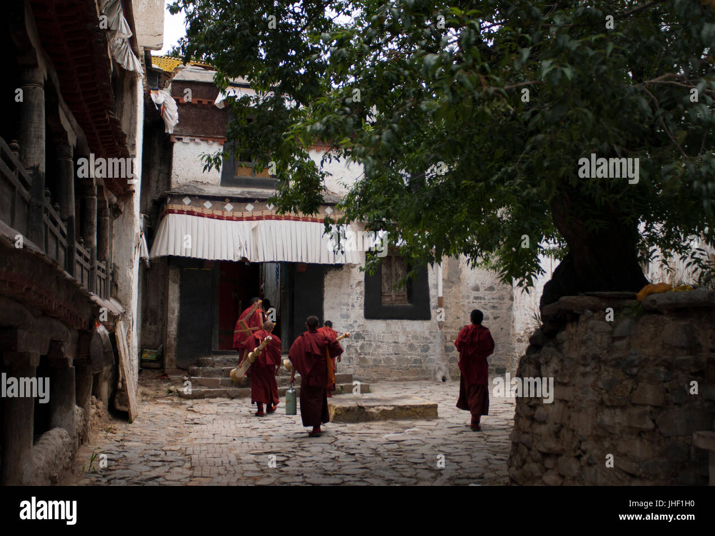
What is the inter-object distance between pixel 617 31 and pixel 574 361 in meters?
2.35

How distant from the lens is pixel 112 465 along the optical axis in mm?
6706

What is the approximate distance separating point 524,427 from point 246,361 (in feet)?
20.7

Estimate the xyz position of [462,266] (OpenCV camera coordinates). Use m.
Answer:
(2.74, -0.03, 16.83)

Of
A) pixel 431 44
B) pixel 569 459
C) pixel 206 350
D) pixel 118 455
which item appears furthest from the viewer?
pixel 206 350

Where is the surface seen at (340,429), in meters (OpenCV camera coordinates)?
(-0.25, 2.30, 9.12)

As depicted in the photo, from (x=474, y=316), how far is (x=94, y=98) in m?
5.97

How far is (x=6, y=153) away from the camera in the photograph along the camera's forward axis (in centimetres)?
392

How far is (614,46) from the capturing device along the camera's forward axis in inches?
139

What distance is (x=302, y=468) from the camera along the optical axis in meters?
6.63

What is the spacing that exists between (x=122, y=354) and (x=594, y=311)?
23.4ft

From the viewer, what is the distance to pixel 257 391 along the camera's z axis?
10.8 meters

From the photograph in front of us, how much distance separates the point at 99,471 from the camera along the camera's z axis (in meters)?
6.41

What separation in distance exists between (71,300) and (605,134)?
14.9ft

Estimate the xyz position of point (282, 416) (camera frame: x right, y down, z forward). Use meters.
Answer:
(-1.25, 2.45, 10.61)

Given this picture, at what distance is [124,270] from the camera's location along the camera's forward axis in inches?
416

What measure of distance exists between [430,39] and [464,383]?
6.63 meters

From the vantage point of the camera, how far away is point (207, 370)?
526 inches

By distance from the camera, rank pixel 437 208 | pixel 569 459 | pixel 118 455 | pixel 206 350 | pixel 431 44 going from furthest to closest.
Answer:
pixel 206 350 → pixel 118 455 → pixel 437 208 → pixel 569 459 → pixel 431 44

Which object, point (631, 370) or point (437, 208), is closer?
point (631, 370)

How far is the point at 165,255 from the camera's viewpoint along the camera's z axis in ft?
44.2

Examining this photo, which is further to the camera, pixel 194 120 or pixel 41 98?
pixel 194 120

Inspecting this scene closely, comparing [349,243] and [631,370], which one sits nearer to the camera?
[631,370]
